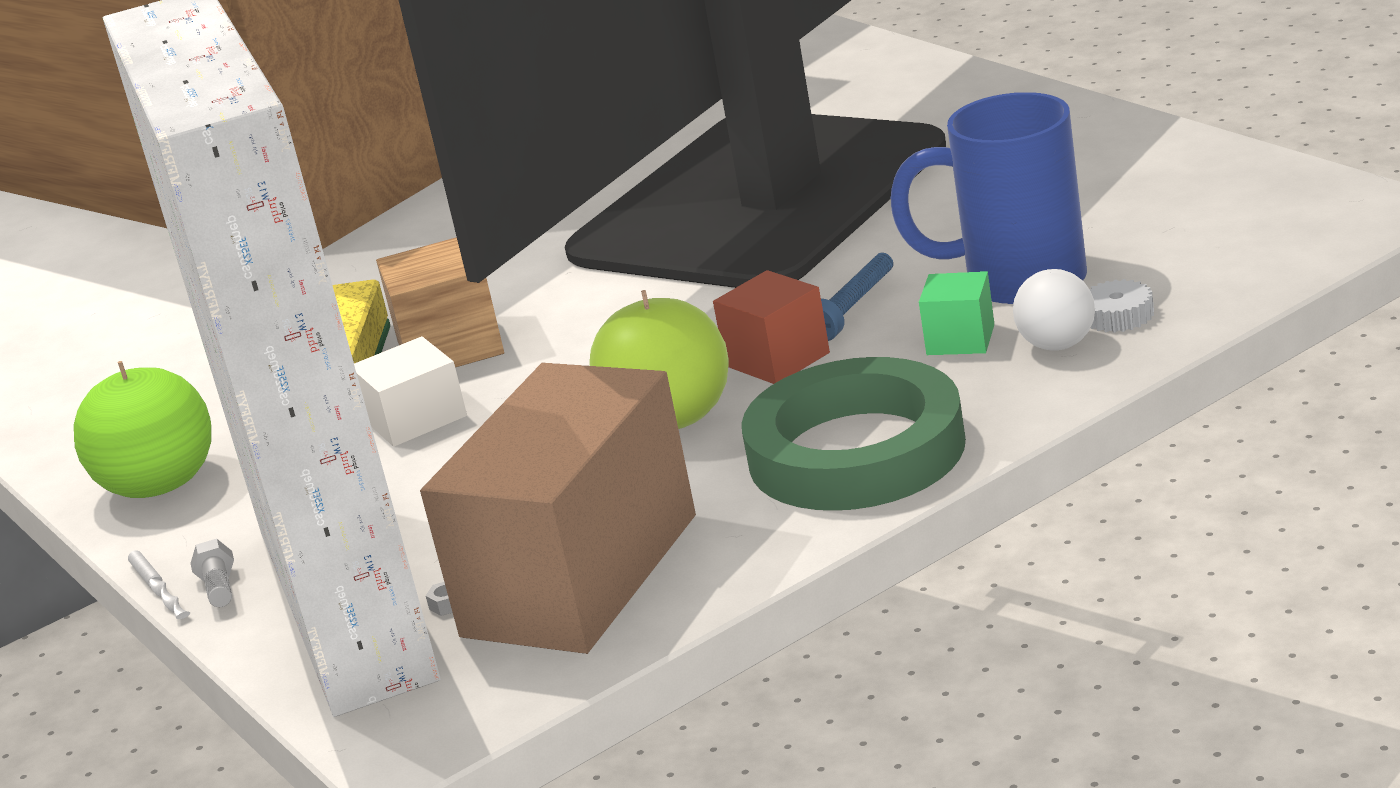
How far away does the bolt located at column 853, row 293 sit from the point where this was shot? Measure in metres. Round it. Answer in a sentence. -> The z-distance from the camera to the bolt located at column 853, row 293 is 1.4 m.
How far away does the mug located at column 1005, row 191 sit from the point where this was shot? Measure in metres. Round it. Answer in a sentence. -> The z-distance from the camera to the mug located at column 1005, row 191 is 1.3 m.
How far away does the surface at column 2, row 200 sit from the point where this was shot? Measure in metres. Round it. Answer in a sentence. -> The z-distance from the camera to the surface at column 2, row 200 is 1.8 m.
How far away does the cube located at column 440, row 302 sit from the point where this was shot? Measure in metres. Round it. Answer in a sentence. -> The z-distance from the camera to the cube located at column 440, row 302 is 1.4 m.
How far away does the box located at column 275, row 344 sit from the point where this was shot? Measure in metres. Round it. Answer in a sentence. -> The z-distance from the camera to the box located at column 275, row 344 is 1.0 m.
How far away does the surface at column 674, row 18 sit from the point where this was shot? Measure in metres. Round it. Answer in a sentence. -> The z-distance from the camera to the surface at column 674, row 18 is 1.4 m.
